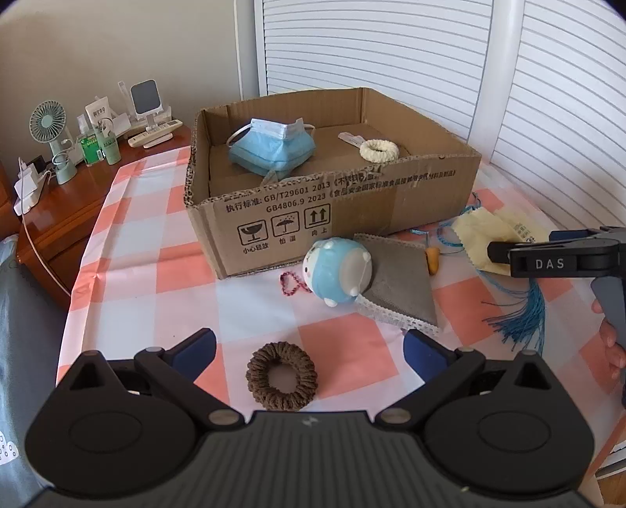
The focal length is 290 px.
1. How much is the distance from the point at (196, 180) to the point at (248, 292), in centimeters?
9.7 cm
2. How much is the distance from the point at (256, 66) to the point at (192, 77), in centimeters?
22.2 cm
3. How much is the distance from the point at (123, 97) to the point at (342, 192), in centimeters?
81.9 cm
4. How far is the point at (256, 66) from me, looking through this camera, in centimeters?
81.3 cm
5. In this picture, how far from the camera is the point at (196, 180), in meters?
0.211 m
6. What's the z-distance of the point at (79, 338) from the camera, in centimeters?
18.1 cm
